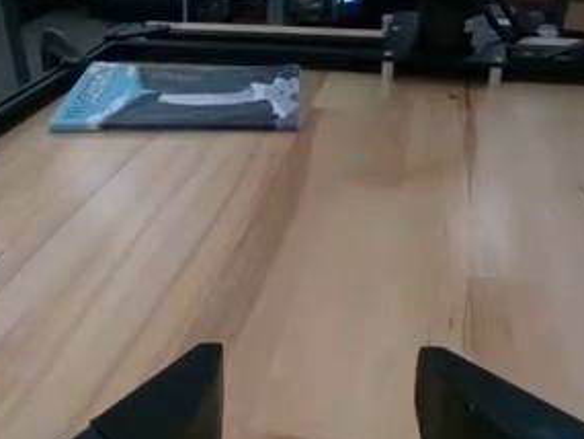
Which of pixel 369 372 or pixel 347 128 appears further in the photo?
pixel 347 128

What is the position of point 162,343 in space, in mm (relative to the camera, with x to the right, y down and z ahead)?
(-65, 63, 330)

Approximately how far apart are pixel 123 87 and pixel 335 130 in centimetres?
22.9

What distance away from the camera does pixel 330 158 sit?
0.536 metres

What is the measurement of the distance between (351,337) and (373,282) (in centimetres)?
5.3

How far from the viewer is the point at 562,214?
0.456 meters

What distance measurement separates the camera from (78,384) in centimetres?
30.2

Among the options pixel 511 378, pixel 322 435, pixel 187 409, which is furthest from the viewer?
pixel 511 378

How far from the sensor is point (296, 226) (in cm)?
43.9

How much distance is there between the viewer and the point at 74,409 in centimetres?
28.8

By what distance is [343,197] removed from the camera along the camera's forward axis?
47.7 cm

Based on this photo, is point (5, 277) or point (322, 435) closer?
point (322, 435)

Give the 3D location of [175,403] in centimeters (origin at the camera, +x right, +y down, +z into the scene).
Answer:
(-1.4, 2.3, 8.0)

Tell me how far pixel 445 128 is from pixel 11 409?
435 millimetres

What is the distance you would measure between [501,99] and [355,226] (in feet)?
0.983

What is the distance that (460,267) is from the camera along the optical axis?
1.294ft

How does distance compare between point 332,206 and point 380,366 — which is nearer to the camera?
point 380,366

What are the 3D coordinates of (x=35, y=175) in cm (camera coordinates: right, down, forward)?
(-19.7, -3.4, 50.6)

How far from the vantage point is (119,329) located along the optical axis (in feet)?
1.116

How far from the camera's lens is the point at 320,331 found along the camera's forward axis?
0.341m

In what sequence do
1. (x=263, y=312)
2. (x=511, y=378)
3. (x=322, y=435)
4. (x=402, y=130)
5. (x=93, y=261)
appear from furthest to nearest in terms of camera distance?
(x=402, y=130) → (x=93, y=261) → (x=263, y=312) → (x=511, y=378) → (x=322, y=435)

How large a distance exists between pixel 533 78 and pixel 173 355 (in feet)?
1.793

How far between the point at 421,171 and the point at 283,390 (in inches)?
10.40
